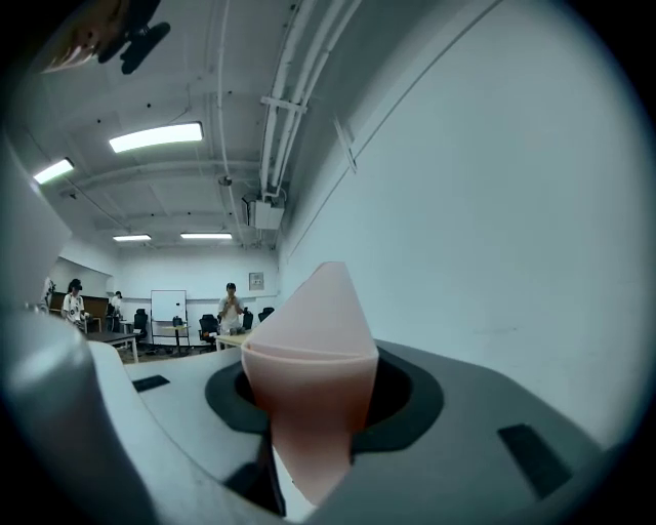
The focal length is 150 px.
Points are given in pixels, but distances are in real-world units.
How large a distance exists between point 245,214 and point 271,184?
1115mm

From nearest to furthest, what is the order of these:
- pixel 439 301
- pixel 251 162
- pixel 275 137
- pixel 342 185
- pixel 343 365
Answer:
1. pixel 343 365
2. pixel 439 301
3. pixel 342 185
4. pixel 275 137
5. pixel 251 162

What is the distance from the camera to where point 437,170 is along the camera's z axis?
0.49 meters

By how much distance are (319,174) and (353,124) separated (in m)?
0.73

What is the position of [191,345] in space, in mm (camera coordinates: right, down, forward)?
(-4045, 2536, 3434)

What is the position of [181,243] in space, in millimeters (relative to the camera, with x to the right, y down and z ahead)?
(-4652, -549, 3935)

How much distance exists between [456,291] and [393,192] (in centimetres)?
54.0

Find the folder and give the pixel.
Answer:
(310, 359)

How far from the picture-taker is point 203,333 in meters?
3.40

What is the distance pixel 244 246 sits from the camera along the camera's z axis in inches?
177.72

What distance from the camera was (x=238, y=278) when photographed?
4523mm

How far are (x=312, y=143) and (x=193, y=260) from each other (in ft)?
15.99

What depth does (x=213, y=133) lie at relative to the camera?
162.8 centimetres

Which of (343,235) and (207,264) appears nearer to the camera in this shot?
(343,235)

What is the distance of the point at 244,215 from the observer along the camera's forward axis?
9.420ft

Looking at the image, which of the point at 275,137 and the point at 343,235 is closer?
the point at 343,235

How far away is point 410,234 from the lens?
637 mm

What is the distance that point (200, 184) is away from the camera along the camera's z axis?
237.5 centimetres
